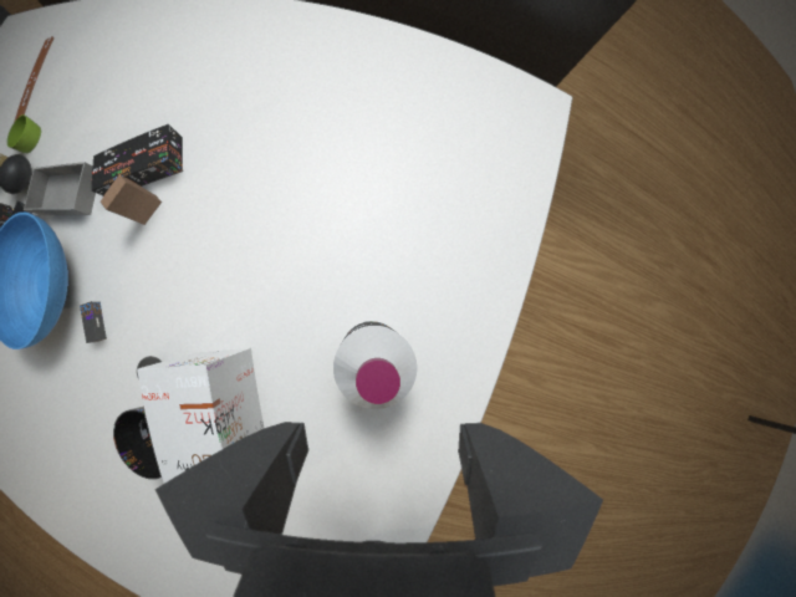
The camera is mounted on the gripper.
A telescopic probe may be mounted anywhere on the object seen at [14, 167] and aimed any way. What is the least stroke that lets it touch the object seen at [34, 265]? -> 0.094 metres
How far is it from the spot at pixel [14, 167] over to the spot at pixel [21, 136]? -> 0.066 metres
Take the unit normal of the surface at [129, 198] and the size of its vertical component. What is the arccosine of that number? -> 90°
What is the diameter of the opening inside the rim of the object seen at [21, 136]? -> 0.059 metres
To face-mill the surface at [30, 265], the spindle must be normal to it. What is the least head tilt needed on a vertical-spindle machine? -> 36°
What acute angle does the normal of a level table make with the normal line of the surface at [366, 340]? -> 58°
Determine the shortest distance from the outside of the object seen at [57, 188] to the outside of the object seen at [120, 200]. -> 0.098 metres
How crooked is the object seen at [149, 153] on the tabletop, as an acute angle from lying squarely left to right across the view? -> 11°
